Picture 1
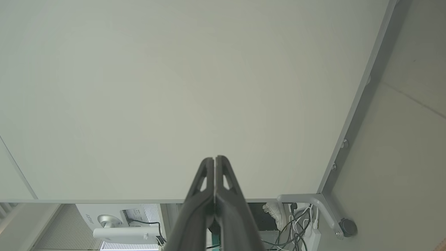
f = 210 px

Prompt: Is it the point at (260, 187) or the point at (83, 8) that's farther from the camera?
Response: The point at (260, 187).

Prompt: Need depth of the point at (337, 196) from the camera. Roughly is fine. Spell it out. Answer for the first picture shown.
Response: Ninety centimetres.

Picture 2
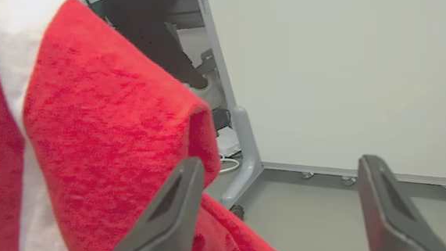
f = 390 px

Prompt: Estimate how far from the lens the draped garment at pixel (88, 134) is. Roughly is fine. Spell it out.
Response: Fifteen centimetres.

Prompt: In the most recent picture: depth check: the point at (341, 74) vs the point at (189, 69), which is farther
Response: The point at (189, 69).

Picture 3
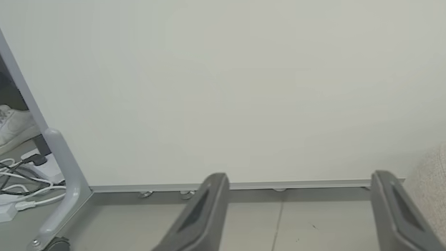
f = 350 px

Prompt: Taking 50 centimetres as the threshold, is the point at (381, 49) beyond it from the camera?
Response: Yes.

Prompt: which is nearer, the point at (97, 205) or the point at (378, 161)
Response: The point at (378, 161).

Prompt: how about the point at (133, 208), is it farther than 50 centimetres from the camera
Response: Yes.

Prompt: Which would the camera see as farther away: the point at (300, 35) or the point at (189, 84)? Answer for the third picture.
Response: The point at (189, 84).

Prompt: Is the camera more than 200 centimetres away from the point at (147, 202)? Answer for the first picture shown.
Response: No.

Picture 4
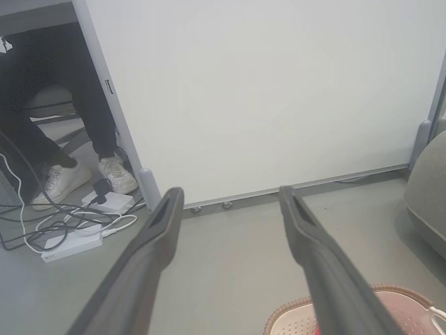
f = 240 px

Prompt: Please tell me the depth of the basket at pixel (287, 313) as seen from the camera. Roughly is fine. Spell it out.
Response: Forty-one centimetres.

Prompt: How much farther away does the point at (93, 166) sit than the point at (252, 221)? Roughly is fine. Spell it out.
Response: Fifty-five centimetres.

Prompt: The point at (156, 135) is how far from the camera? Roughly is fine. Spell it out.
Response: Seventy-two centimetres.

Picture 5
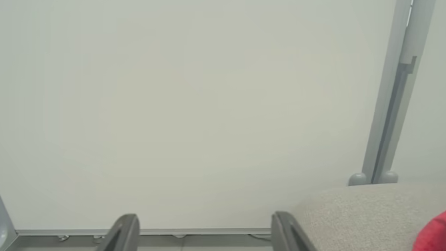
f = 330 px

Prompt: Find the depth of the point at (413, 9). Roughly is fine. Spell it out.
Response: Seventy-two centimetres.

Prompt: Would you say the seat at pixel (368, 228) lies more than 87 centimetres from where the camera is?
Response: No.

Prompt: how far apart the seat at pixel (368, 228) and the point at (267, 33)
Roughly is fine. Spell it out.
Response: Forty-five centimetres.

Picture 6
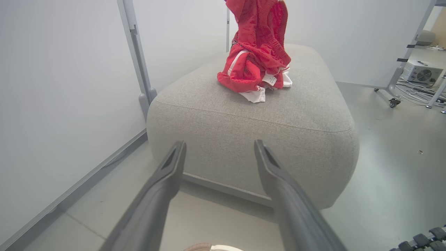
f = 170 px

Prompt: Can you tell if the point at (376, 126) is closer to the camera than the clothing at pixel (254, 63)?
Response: No.

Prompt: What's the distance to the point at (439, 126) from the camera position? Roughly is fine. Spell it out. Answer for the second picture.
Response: Seventy-three centimetres.

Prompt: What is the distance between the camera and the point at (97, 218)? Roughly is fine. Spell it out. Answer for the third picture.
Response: Ninety-nine centimetres.

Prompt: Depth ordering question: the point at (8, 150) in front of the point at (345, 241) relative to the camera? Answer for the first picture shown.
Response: Yes.

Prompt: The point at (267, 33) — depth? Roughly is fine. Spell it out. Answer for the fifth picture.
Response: Seventy-three centimetres.

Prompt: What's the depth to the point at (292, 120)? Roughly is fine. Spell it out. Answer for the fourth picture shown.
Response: Seventy-four centimetres.

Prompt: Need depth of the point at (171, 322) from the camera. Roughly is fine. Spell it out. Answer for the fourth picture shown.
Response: Fifty-eight centimetres.

